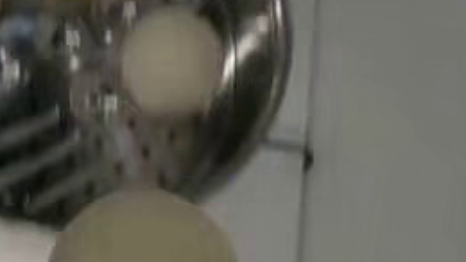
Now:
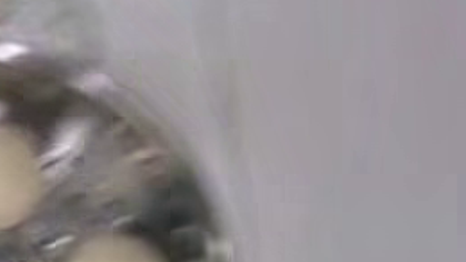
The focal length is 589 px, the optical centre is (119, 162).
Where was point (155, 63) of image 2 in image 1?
out of view
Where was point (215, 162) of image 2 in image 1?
out of view
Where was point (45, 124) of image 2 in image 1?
out of view
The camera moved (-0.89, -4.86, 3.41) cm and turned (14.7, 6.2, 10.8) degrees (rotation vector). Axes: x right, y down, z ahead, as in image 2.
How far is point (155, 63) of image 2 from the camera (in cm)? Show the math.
Same point in image 1: out of view, so can't triangulate
Depth by eye ≈ 73.8 cm
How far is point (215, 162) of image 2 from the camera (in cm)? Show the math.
Same point in image 1: out of view, so can't triangulate
Depth by eye ≈ 69.3 cm
